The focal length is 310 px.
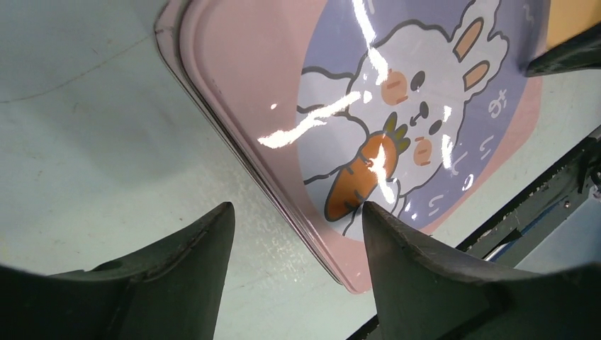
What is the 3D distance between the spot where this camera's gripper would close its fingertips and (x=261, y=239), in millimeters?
70

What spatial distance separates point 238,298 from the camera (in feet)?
0.711

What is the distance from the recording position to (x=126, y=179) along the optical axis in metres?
0.153

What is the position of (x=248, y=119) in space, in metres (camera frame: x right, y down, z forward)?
(-0.019, -0.018, 0.107)

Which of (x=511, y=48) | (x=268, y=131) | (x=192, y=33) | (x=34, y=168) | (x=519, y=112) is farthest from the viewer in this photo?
(x=519, y=112)

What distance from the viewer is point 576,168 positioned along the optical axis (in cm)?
42.6

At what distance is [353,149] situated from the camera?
13.4cm

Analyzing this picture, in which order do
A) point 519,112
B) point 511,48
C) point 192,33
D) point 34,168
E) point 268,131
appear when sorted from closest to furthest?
point 192,33
point 268,131
point 34,168
point 511,48
point 519,112

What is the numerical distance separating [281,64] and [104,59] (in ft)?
0.279

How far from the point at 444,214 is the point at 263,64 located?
0.156 metres

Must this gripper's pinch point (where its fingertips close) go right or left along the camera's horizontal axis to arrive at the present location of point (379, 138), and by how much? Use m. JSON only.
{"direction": "right", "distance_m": 0.038}

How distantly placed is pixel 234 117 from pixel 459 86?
11.7 centimetres

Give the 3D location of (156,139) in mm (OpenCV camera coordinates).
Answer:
(-74, -16, 153)

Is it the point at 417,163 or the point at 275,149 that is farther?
the point at 417,163

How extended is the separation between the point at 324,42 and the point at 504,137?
0.516ft

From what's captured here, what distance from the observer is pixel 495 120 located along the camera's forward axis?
185 millimetres

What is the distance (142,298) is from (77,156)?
0.110 m

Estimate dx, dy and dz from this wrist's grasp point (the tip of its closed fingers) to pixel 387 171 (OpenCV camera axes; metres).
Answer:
(0.044, -0.018, 0.002)

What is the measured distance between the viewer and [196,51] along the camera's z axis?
0.294 ft

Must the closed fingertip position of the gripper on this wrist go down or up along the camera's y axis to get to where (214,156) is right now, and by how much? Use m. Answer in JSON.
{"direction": "up", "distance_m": 0.025}

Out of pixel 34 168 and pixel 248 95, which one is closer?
pixel 248 95

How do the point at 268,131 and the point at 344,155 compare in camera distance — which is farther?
the point at 344,155

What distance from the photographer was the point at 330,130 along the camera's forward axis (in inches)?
4.90

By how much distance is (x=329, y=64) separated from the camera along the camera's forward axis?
0.369ft

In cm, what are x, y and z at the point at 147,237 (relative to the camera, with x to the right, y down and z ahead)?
(-8.6, 3.7, 16.9)

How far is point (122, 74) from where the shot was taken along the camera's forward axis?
0.137 metres

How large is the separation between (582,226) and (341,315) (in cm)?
51.3
